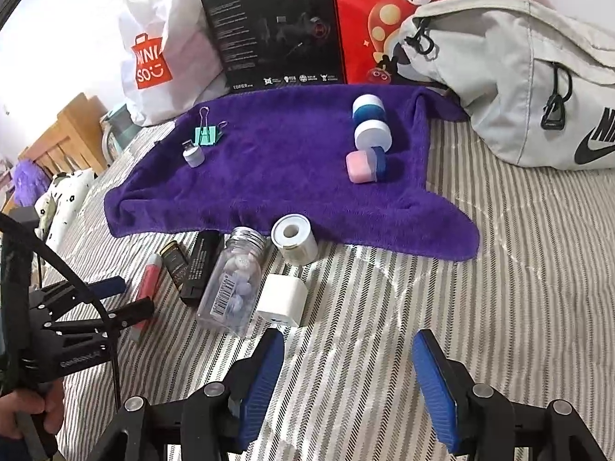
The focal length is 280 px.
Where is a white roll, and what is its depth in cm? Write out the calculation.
Pixel: (294, 238)
Endpoints: (285, 215), (302, 265)
Size in pixels = sqrt((302 - 285)**2 + (265 - 215)**2) = 53 px
Physical size ~ 4.0 cm
Distance = focal length * physical size / size in pixels = 280 * 4.0 / 53 = 21.1 cm
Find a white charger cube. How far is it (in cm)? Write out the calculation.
Pixel: (281, 298)
Endpoints: (276, 321), (290, 275)
Size in pixels = sqrt((290 - 276)**2 + (321 - 275)**2) = 48 px
Physical size ~ 3.2 cm
Distance = focal length * physical size / size in pixels = 280 * 3.2 / 48 = 18.7 cm
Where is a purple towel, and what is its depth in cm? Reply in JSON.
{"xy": [287, 178], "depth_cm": 26.7}
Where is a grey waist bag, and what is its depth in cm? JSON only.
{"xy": [536, 86], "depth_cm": 17.3}
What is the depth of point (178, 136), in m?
0.313
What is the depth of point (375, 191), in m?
0.245
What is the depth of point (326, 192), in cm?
25.0
